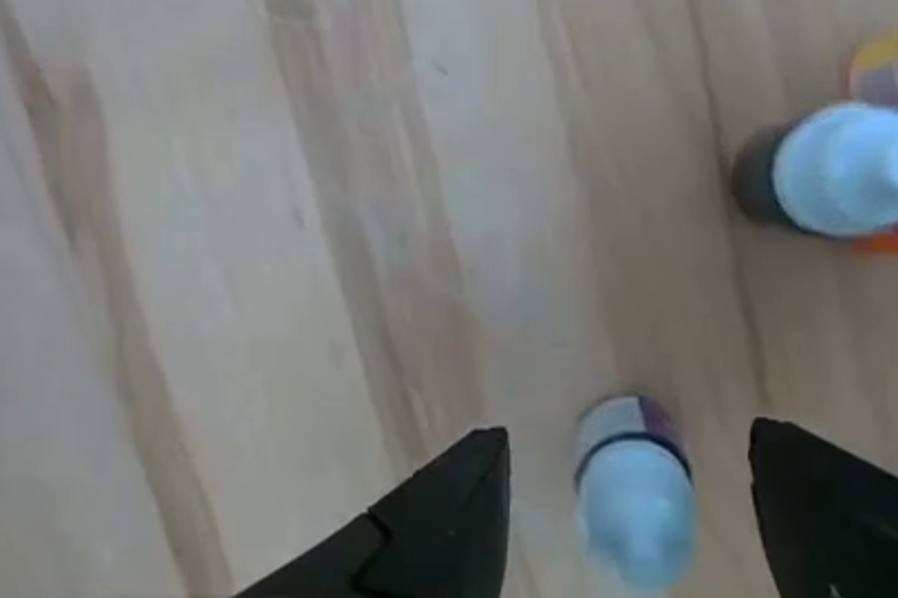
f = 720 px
1. Test item: indicate whether the small bottle near x=835, y=173 is located left or right of the gripper.
For the small bottle near x=835, y=173, it's right.
